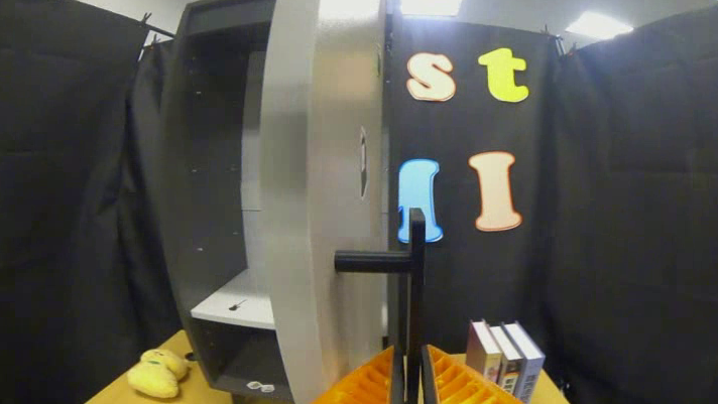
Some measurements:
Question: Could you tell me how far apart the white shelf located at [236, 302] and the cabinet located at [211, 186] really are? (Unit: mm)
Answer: Straight line: 265 millimetres.

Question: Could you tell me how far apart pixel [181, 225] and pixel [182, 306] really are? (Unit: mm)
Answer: Straight line: 163 millimetres.

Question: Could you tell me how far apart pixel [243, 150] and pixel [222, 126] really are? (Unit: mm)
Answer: Straight line: 116 millimetres.

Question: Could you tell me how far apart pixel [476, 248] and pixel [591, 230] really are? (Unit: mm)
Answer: Straight line: 423 millimetres.

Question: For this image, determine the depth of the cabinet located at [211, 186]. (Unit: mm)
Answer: 630 millimetres or so.

